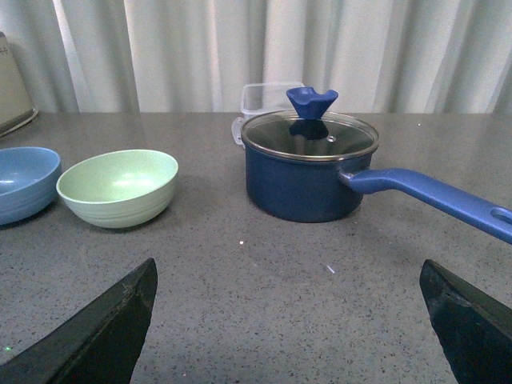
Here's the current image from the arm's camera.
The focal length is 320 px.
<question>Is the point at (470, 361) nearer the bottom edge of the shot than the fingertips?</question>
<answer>yes</answer>
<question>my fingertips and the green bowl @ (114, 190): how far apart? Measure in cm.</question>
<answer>38.6 centimetres</answer>
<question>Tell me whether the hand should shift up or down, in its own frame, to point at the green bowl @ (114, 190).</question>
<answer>down</answer>
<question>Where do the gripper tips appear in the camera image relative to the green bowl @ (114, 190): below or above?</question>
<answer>below</answer>
